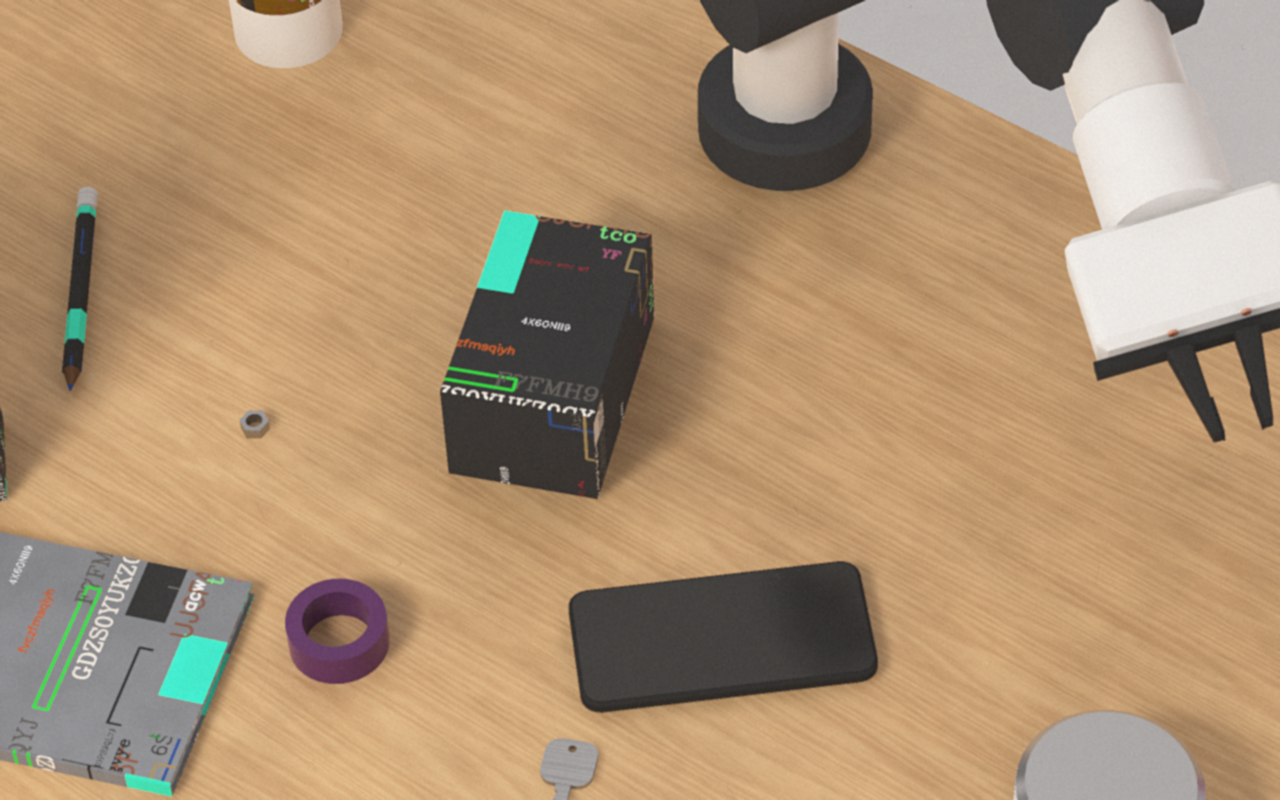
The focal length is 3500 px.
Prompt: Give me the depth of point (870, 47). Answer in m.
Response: 3.0 m

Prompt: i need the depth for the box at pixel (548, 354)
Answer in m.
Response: 1.7 m

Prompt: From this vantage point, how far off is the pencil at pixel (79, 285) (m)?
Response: 1.8 m

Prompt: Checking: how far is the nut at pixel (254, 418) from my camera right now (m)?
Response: 1.8 m

